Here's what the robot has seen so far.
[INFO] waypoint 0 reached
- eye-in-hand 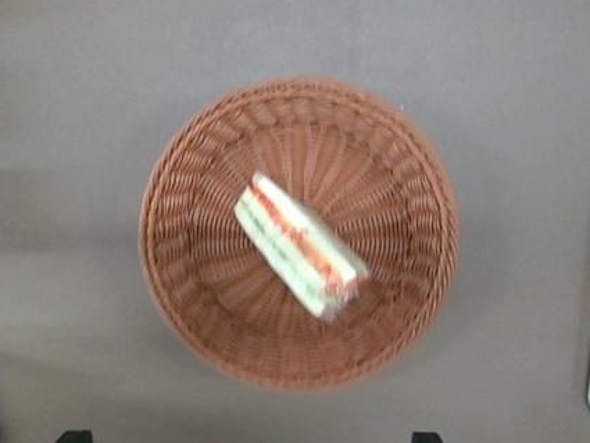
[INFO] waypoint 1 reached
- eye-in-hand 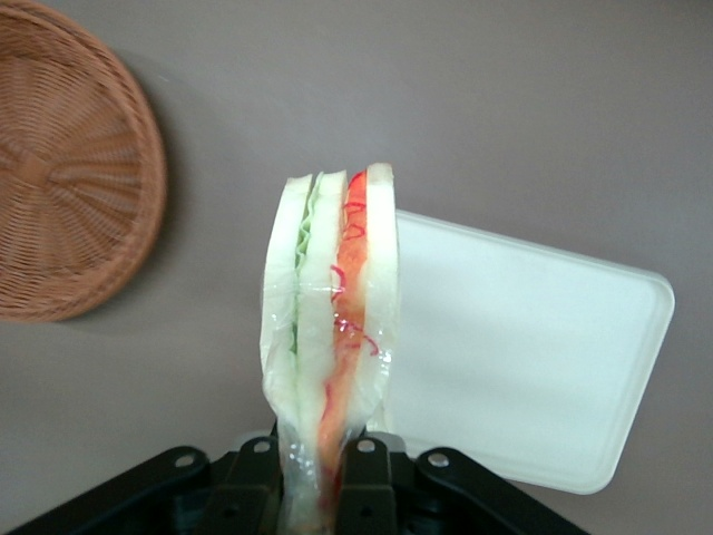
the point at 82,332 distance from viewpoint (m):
0.478
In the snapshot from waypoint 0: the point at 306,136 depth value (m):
0.519
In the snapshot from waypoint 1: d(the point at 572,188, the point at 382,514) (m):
0.456
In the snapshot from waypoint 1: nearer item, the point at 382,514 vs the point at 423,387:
point at 382,514
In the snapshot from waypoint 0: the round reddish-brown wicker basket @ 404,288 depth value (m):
0.529
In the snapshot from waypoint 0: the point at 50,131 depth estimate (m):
0.539
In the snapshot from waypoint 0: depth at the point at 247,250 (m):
0.539
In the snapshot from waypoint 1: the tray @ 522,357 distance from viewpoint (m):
0.485
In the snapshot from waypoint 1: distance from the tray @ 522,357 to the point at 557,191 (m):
0.186
